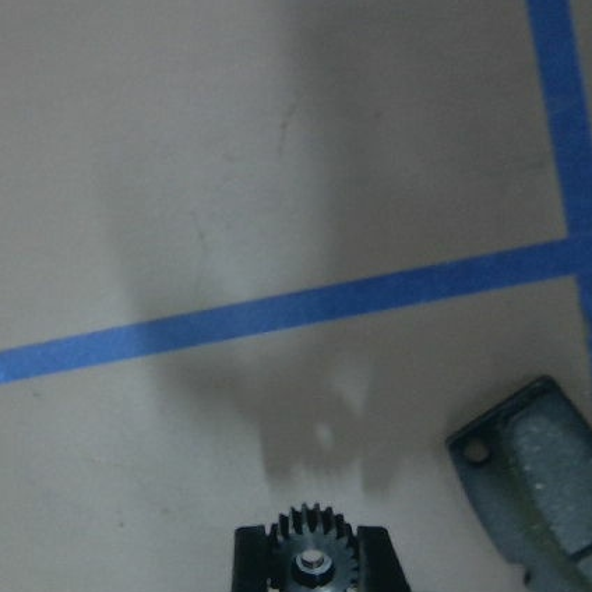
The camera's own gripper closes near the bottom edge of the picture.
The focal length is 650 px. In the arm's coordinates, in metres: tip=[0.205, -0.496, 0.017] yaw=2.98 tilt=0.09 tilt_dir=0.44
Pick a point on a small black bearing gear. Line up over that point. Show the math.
Small black bearing gear: pixel (313, 567)
Where the gripper would land: (310, 567)
Error right in the picture: about 0.001 m
Error up in the picture: about 0.007 m
Picture right, in the arm's axes = (cos(yaw), sin(yaw)) = (cos(2.98), sin(2.98)) = (-0.987, 0.161)
Picture up, in the arm's axes = (-sin(yaw), cos(yaw)) = (-0.161, -0.987)
Move = error right * picture right + error up * picture up = 0.001 * (-0.987, 0.161) + 0.007 * (-0.161, -0.987) = (-0.002, -0.007) m
Goal = tip + move = (0.205, -0.496) + (-0.002, -0.007) = (0.203, -0.503) m
Length of the move = sqrt((-0.002)^2 + (-0.007)^2) = 0.007 m
Lined up before the move (within 0.02 m)? 0.007 < 0.02, so yes
